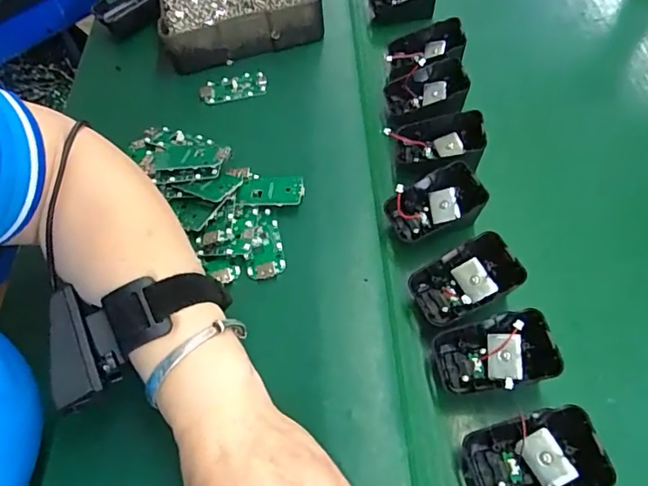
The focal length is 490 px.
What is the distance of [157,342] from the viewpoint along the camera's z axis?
0.869 feet

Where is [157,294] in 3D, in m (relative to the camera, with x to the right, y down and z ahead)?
(-0.093, 0.029, 0.272)

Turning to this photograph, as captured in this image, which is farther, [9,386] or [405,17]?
[405,17]

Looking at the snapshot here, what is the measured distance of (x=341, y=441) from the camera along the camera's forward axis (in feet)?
0.990

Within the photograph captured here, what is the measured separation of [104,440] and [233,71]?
0.351m

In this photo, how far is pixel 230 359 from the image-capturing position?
27.0cm

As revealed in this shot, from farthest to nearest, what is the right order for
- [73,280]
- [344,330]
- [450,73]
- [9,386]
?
[450,73] > [344,330] > [73,280] > [9,386]

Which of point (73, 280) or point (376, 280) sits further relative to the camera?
point (376, 280)

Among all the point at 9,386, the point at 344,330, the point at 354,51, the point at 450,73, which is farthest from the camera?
the point at 354,51

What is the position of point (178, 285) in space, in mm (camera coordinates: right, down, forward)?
(-83, 24, 279)

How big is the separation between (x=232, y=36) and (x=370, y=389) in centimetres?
36.2

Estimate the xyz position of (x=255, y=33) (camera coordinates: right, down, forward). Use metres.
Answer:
(-0.068, -0.208, 0.487)

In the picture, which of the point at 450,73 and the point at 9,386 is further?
the point at 450,73

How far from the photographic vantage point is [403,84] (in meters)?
0.443

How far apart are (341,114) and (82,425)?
0.323 m

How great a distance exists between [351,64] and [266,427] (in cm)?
36.6

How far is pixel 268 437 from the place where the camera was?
252 millimetres

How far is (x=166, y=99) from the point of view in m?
0.486

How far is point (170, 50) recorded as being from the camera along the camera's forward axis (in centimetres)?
48.9

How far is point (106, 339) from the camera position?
28.2cm

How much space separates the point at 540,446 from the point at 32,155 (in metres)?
0.331

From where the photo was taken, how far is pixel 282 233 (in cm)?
39.0

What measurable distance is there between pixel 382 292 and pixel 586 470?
15.9 centimetres
